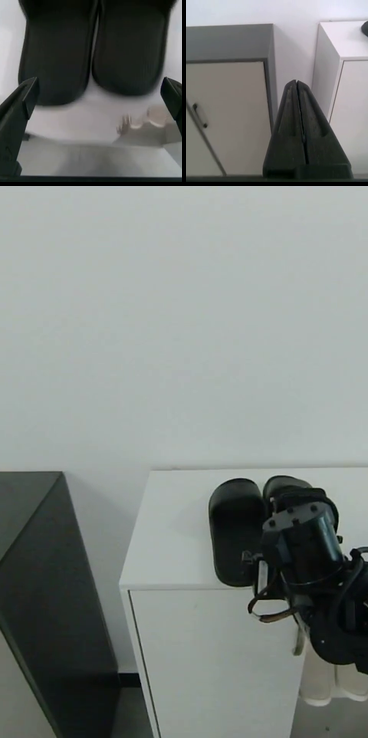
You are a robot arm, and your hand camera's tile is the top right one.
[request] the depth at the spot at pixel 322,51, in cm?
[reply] 49.0 centimeters.
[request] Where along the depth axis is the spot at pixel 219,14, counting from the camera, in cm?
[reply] 52.0 centimeters.
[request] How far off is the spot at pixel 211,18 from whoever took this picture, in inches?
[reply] 20.7 inches.
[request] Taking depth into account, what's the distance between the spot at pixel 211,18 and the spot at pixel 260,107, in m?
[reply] 0.327 meters.
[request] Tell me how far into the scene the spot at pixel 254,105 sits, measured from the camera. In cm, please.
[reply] 42.8 centimeters.
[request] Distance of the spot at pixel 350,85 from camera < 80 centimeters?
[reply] Yes.
